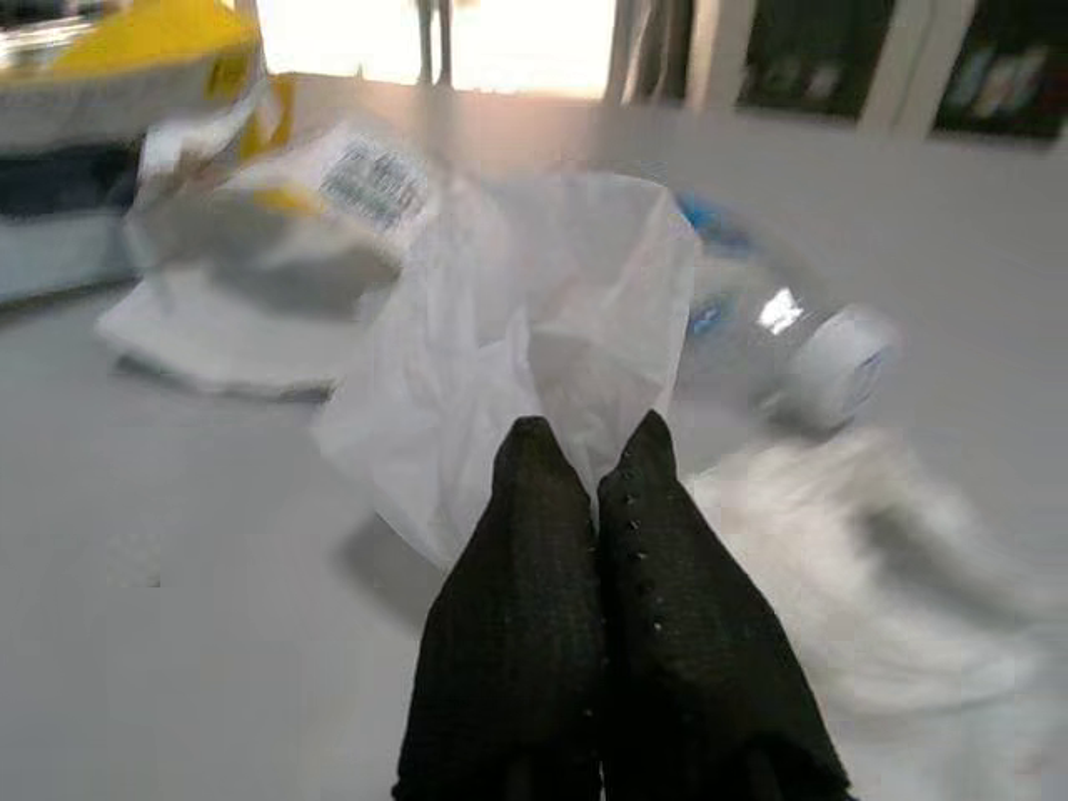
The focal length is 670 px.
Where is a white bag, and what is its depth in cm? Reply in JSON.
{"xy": [539, 301], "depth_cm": 12.7}
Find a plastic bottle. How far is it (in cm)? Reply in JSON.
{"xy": [806, 366], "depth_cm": 20.2}
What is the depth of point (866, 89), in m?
1.100
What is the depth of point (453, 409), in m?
0.123
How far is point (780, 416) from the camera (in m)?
0.206
